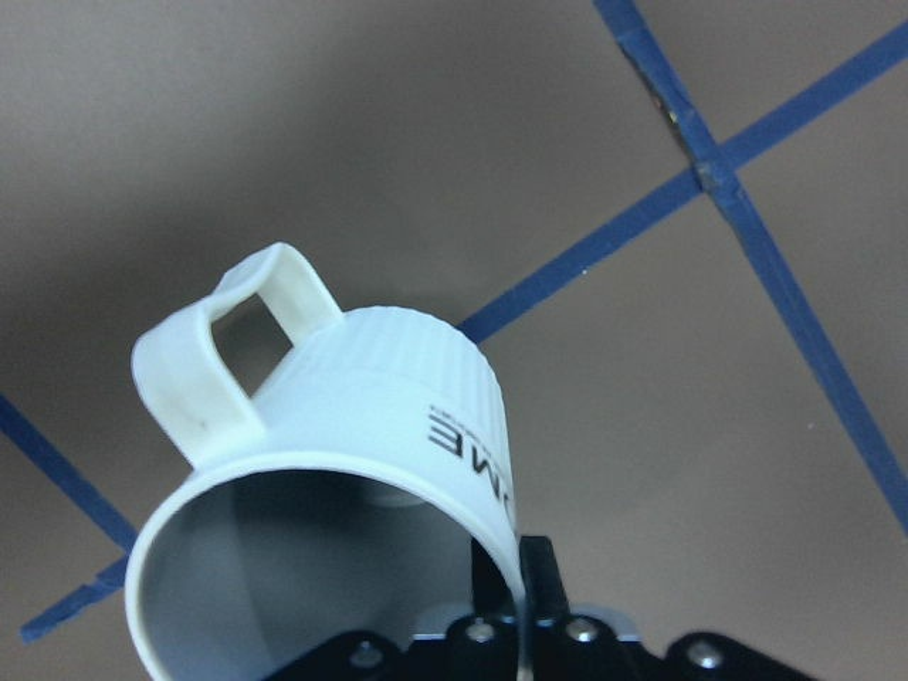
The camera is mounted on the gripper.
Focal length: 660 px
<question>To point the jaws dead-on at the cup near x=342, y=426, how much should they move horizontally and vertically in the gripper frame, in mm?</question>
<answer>35 mm left, then 44 mm up.</answer>
